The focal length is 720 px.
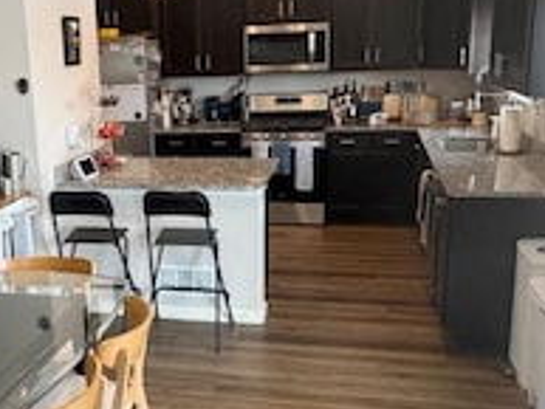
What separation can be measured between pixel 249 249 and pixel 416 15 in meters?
3.31

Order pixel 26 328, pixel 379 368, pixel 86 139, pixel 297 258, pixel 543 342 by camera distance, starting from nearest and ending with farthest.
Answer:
pixel 26 328 → pixel 543 342 → pixel 379 368 → pixel 86 139 → pixel 297 258

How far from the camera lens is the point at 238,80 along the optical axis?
7.15 m

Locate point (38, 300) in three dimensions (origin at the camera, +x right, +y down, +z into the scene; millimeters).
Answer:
(-951, 387, 2744)

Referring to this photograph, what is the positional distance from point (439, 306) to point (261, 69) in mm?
3335

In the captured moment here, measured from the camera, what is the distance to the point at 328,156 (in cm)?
652

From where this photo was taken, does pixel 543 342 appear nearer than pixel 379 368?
Yes

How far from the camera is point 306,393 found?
3.47 metres

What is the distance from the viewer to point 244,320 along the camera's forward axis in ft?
14.2

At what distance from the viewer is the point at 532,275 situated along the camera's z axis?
345 centimetres

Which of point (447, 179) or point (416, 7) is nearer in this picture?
point (447, 179)

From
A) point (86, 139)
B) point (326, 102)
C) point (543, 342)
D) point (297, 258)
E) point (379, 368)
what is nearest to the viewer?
point (543, 342)

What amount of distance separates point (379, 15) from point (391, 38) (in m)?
0.22

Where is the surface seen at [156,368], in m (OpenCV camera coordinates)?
(-0.63, 0.87, 3.69)

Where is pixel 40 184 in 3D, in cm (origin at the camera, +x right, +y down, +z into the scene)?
(-140, -11, 412)

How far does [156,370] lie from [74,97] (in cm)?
194

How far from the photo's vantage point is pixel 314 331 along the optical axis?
425 centimetres

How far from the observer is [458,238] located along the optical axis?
3816mm

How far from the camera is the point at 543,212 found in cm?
381

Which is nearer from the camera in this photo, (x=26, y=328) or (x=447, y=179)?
(x=26, y=328)

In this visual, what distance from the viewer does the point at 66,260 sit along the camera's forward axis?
302 centimetres

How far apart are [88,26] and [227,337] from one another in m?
2.32

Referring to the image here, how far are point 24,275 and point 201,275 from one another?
1.49 m
